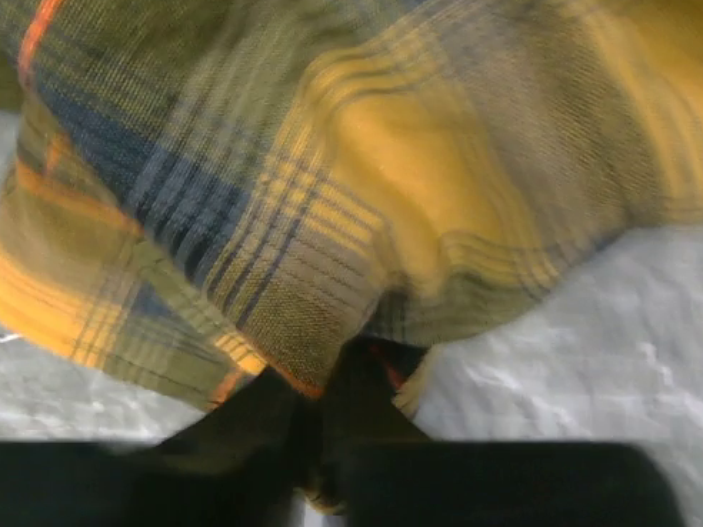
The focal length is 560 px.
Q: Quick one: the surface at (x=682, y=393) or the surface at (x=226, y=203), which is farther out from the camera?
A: The surface at (x=682, y=393).
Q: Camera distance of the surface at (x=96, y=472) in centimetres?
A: 3.9 centimeters.
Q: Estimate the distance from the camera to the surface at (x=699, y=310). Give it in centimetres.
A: 18.6 centimeters.
